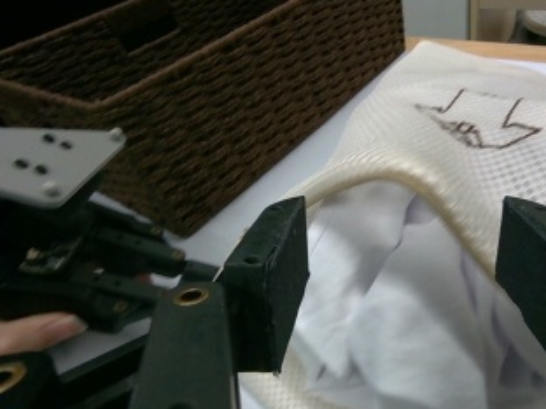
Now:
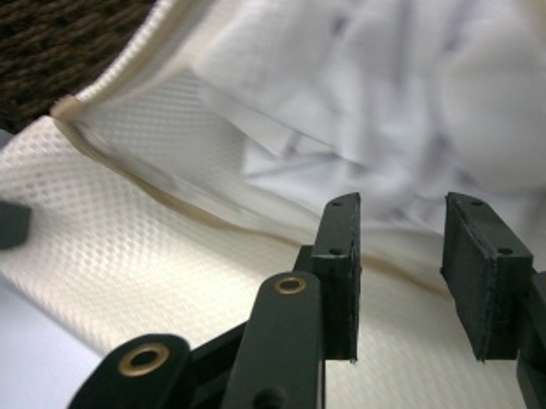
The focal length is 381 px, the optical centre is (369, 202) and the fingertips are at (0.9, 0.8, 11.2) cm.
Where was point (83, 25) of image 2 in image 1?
[219, 154]
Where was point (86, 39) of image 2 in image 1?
[220, 164]
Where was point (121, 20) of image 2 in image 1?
[246, 155]
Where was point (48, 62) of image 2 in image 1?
[196, 180]
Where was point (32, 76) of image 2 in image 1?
[185, 190]
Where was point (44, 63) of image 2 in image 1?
[194, 182]
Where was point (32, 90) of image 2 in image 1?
[184, 200]
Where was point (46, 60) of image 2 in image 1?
[195, 179]
